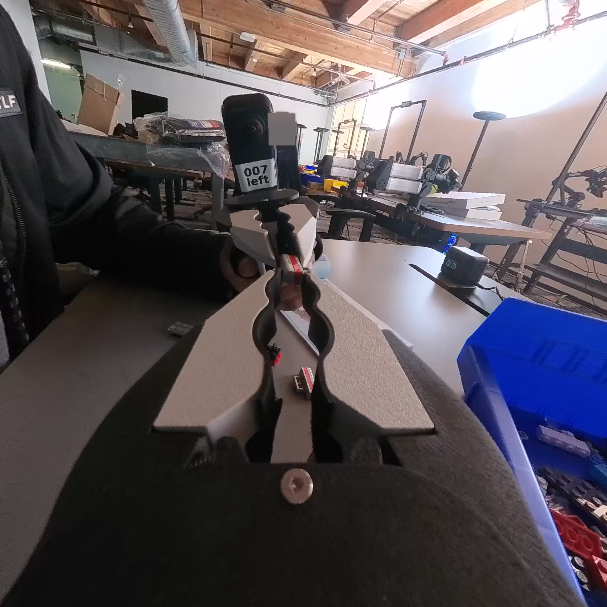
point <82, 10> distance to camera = 470.6 centimetres.
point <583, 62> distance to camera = 294.0 centimetres.
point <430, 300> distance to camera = 46.7 centimetres.
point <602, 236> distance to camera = 247.2 centimetres.
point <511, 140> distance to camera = 358.2 centimetres.
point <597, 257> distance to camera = 240.2 centimetres.
